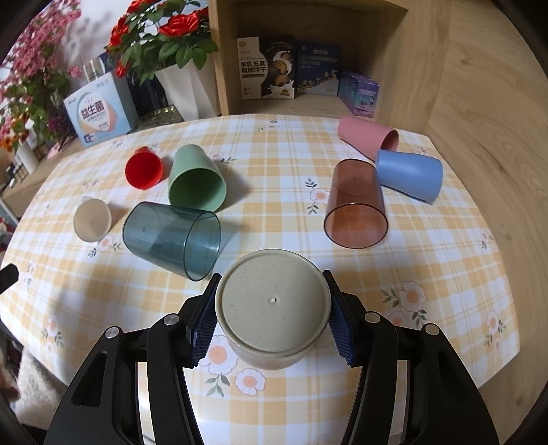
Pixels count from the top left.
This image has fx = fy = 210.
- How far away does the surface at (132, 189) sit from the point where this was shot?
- I'd say 30.8 cm.
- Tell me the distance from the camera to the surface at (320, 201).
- I'd estimate 27.7 cm.
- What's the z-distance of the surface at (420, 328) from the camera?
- About 16.6 cm from the camera.
